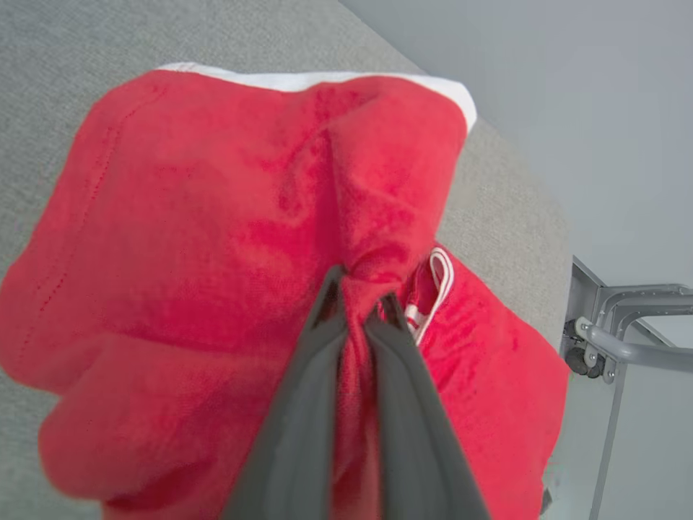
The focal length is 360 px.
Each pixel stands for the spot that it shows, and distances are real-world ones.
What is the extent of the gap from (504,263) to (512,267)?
12mm

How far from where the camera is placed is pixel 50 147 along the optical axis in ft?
0.517

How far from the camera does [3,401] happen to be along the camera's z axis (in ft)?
0.473

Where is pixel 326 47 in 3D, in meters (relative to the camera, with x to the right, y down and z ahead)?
(-0.014, -0.149, 0.244)

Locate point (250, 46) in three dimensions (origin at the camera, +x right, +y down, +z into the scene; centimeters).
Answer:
(-5.8, -13.0, 21.3)

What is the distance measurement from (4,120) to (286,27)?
164 mm

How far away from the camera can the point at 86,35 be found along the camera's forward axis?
0.170 meters

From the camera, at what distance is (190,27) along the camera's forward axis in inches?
7.72

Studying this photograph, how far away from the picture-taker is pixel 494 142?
336mm

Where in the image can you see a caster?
[577,360]

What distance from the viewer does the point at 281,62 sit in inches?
8.77

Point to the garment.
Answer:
[187, 246]

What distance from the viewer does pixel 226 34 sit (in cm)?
20.7

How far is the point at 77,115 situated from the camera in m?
0.164
